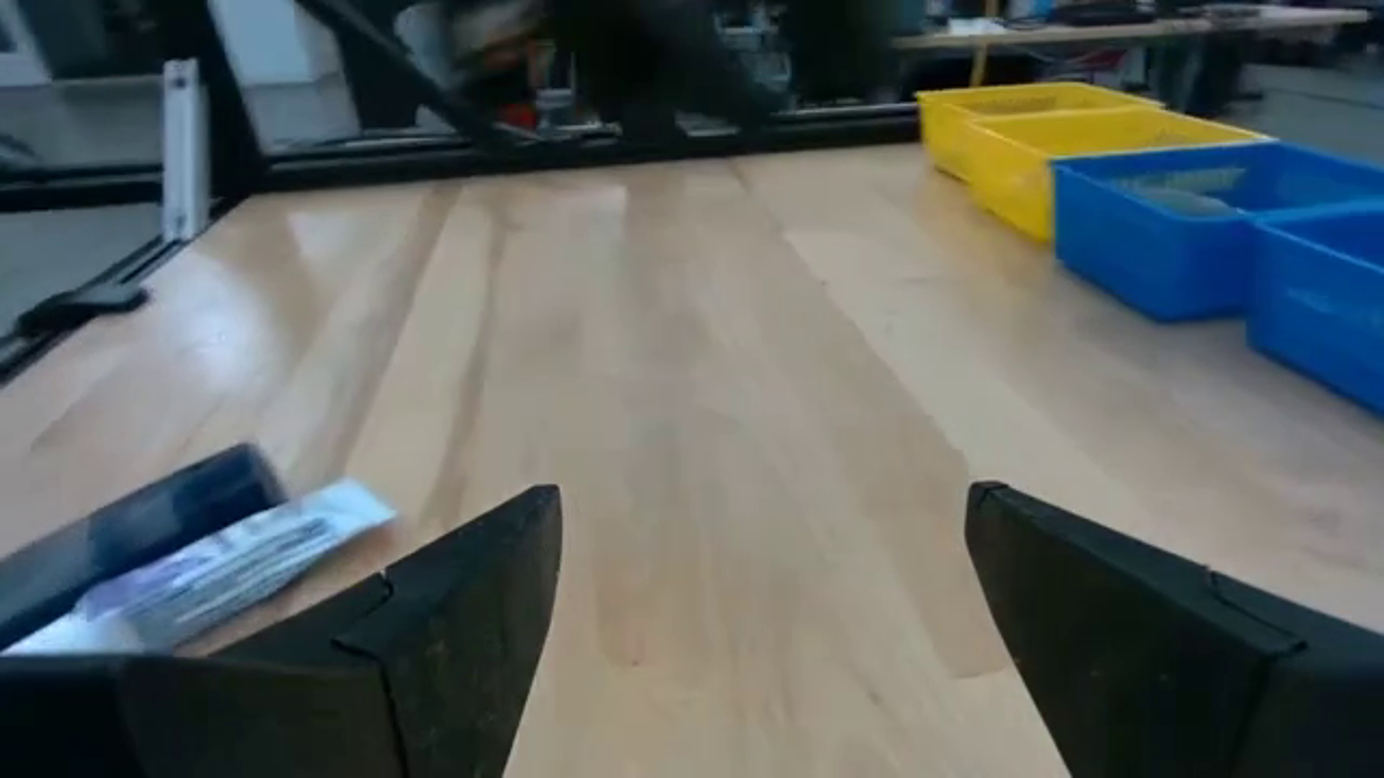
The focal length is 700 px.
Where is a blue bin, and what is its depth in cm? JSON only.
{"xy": [1320, 282], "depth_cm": 28.5}
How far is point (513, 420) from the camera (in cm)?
30.1
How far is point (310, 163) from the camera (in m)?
0.620
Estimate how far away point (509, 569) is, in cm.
8.2
